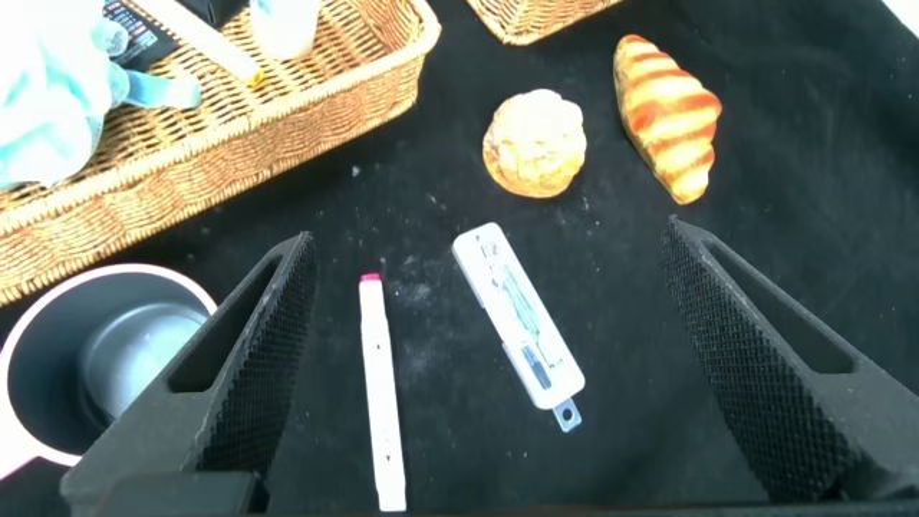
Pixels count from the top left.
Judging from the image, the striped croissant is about 13.8 centimetres long.
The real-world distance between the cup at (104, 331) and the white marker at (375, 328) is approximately 14.4 centimetres.
